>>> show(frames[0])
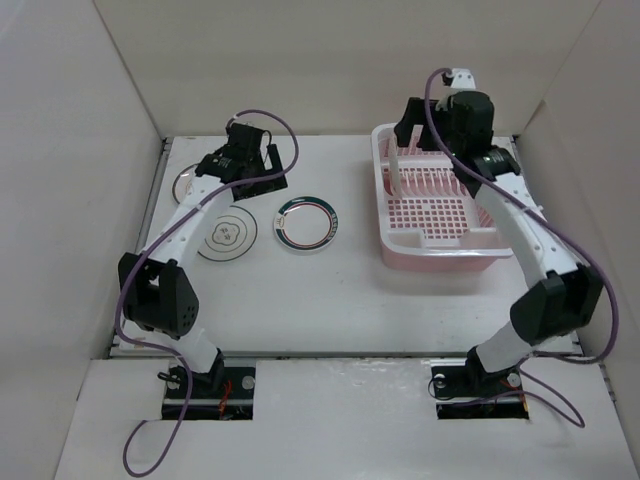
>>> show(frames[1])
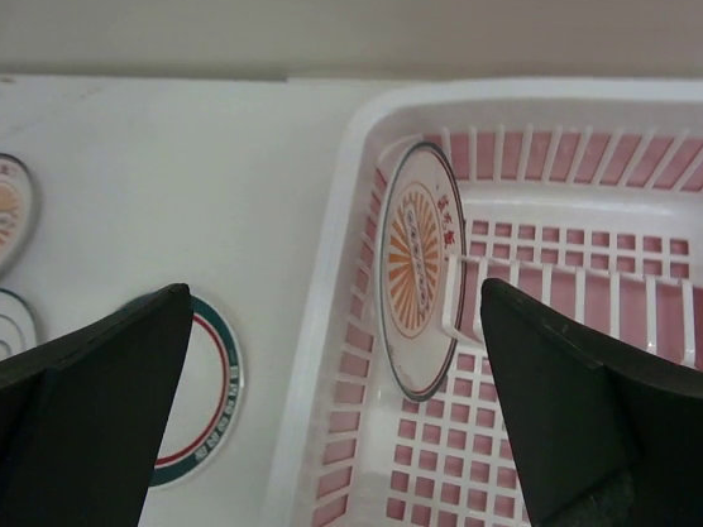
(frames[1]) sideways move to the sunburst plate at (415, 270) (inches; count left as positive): -2.0
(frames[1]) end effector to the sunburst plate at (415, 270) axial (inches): 4.9
